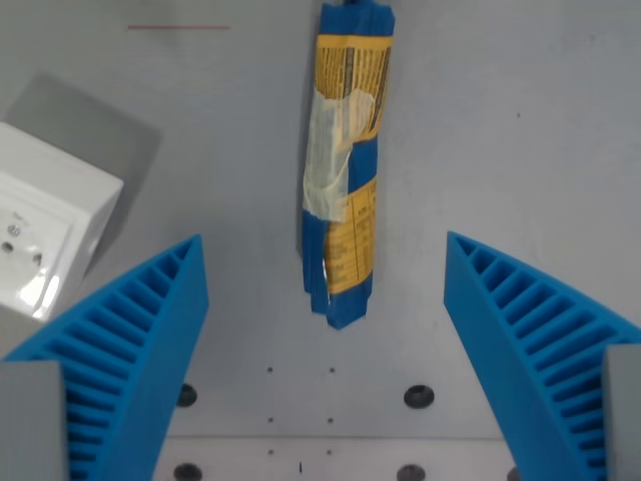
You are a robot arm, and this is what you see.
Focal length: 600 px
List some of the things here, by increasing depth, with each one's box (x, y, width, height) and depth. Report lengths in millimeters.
white power socket box: [0, 122, 123, 200]; 261 mm
folded blue umbrella: [302, 0, 93, 329]; 288 mm

